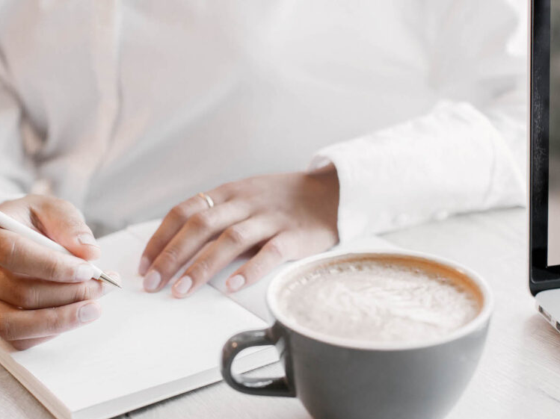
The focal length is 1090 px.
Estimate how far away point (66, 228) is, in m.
0.624
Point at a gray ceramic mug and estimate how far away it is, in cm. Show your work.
Location: (368, 368)
Endpoints: (223, 370), (476, 363)
Size in pixels = √((476 - 223)² + (370 - 363)²) = 253 px
True size ≈ 10.9 cm
Depth = focal length · true size / size in pixels = 1090 · 10.9 / 253 = 47.0 cm
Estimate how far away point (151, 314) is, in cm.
59.9
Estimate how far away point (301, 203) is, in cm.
72.5
